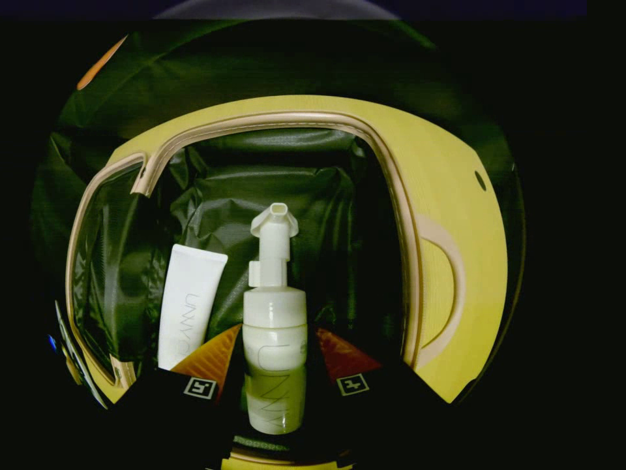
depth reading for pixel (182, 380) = 5.6 cm
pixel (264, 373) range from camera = 9.0 cm
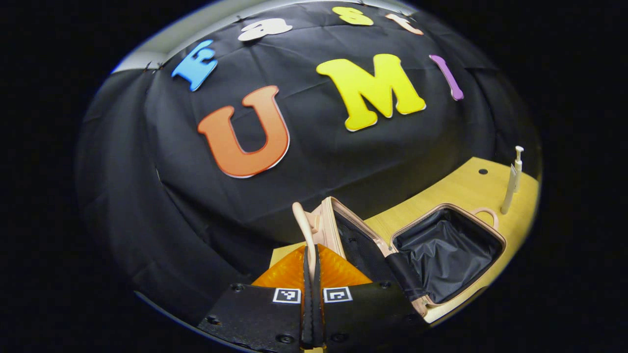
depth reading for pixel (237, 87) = 38.3 cm
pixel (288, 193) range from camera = 46.9 cm
